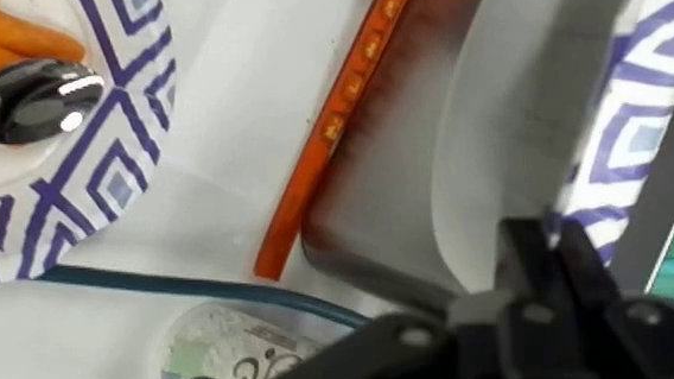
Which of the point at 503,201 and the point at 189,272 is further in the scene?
the point at 189,272

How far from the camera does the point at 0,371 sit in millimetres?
405

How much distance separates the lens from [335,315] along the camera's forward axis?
1.547 ft

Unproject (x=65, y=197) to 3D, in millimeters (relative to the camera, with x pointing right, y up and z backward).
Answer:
(-115, -4, -377)

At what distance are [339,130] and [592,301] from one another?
1.271 feet

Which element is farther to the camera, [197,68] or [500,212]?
[197,68]

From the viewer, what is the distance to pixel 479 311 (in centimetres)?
13.8

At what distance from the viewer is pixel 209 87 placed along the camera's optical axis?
0.447m

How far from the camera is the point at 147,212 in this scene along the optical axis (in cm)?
44.1

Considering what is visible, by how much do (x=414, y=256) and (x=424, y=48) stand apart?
0.418 feet

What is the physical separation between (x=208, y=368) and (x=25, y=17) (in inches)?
7.47

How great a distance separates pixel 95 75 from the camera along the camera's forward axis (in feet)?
1.207

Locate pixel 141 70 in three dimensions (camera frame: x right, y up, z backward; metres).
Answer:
(-0.084, 0.051, -0.380)

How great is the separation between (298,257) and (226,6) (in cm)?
16.6

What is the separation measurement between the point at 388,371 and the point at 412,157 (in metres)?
0.393

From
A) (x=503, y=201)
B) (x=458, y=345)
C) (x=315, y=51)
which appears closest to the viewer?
(x=458, y=345)

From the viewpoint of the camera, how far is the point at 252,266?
0.508m

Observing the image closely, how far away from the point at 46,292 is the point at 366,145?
19.9 centimetres

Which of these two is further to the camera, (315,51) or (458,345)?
(315,51)

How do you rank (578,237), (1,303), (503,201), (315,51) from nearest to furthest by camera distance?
(578,237) < (503,201) < (1,303) < (315,51)

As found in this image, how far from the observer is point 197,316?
0.472 meters

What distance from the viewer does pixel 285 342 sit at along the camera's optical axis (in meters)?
0.440

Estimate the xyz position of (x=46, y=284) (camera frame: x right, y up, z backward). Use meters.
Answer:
(-0.134, -0.044, -0.410)
